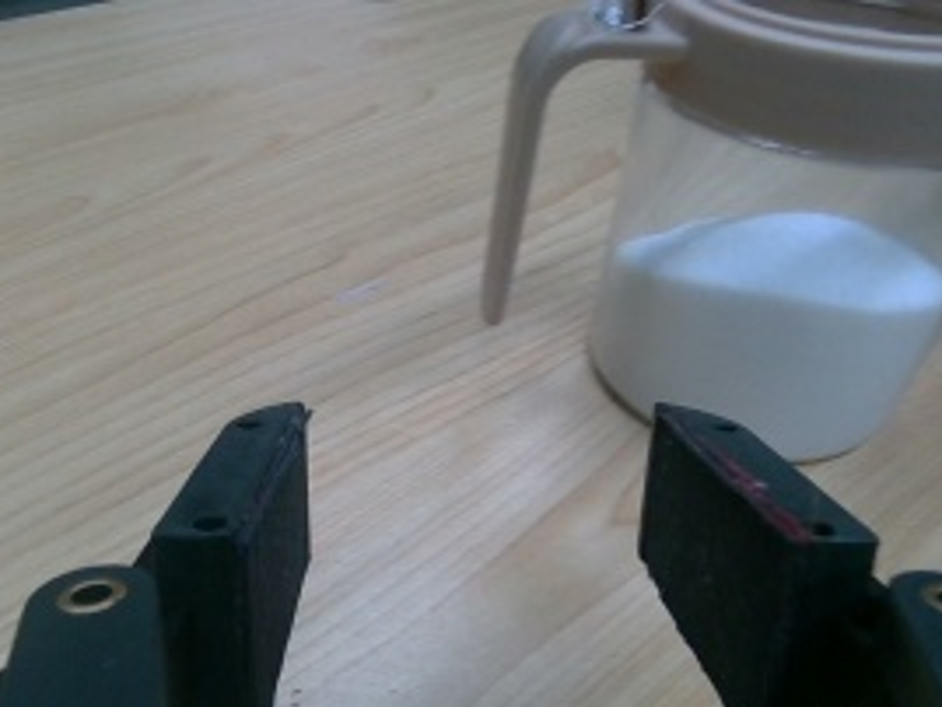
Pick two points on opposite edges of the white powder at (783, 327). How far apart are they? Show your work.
Actual size ≈ 6.9 cm
Edges: (607, 270), (910, 369)
Apparent size = √((910 − 607)² + (369 − 270)²) = 319 px
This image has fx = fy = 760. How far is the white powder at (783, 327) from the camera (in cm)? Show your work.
Depth = focal length × actual size ÷ apparent size = 760 × 6.9 ÷ 319 = 16.4 cm
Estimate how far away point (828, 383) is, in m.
0.16
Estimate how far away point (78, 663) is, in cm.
5.9
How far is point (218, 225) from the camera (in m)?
0.26
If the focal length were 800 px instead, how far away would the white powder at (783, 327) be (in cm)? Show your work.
Depth = focal length × actual size ÷ apparent size = 800 × 6.9 ÷ 319 = 17.3 cm
